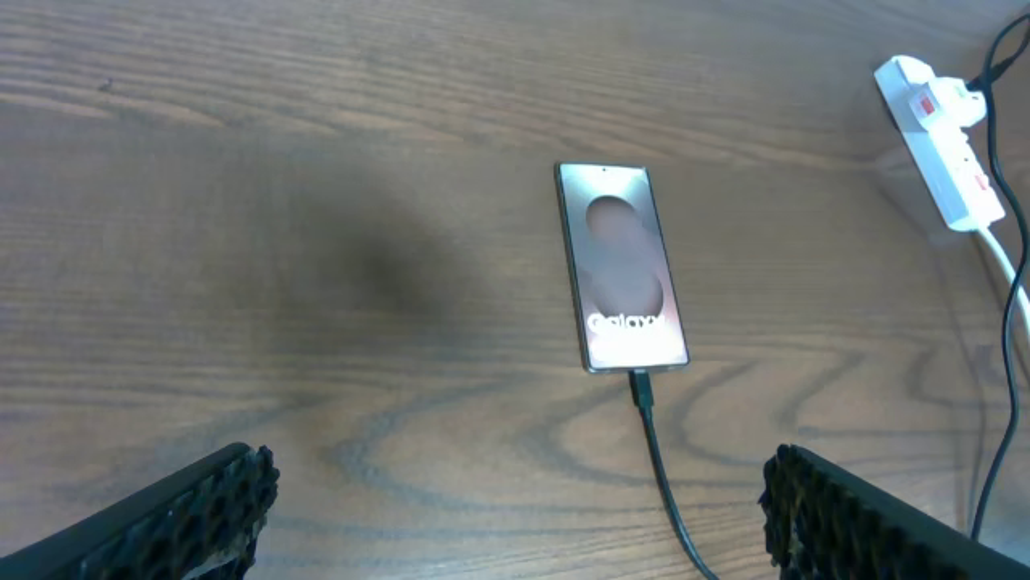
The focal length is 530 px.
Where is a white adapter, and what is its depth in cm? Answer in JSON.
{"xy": [935, 107], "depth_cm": 51.5}
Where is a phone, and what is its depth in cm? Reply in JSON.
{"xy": [623, 295], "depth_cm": 37.0}
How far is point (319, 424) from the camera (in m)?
0.287
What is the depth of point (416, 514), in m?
0.285
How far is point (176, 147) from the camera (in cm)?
32.2
